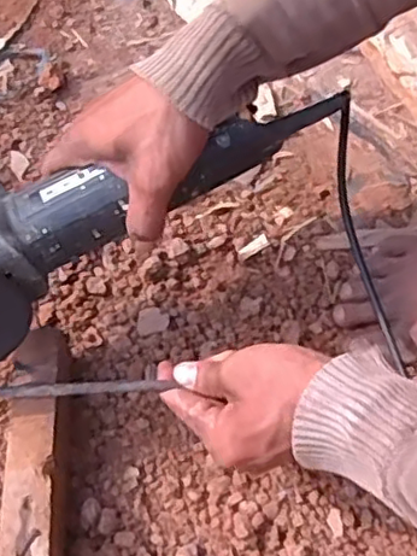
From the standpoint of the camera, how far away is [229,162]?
0.463m

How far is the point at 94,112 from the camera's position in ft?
1.433

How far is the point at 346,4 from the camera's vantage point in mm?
423

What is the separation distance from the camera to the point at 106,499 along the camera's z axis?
510 millimetres

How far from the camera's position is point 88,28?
694 millimetres

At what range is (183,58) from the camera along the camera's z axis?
412 millimetres

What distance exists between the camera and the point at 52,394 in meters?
0.488

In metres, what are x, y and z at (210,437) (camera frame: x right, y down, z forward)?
(-0.001, 0.095, 0.444)

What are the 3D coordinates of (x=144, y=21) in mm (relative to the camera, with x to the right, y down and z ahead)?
(-66, -263, 699)

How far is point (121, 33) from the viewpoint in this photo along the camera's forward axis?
693 millimetres

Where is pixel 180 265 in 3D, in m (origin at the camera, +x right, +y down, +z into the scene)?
(-0.026, -0.012, 0.597)

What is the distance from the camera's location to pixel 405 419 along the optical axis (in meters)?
0.400
